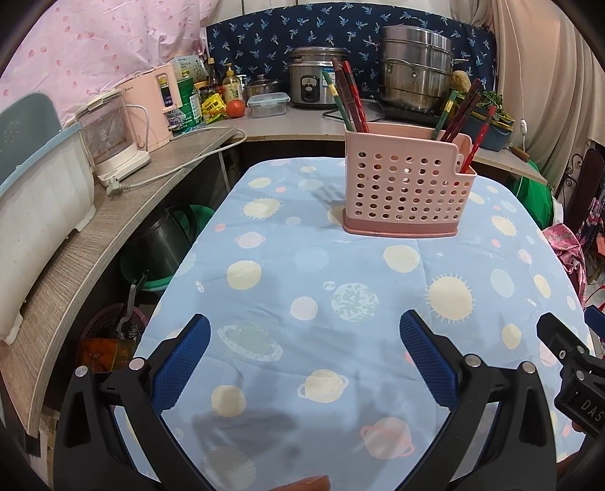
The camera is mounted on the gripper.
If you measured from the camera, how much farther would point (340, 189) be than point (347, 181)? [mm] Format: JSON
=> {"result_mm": 132}
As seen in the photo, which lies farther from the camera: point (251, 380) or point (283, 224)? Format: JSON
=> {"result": "point (283, 224)"}
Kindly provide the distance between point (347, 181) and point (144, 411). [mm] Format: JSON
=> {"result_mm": 292}
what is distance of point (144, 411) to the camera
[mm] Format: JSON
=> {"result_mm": 41}
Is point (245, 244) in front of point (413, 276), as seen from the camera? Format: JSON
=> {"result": false}
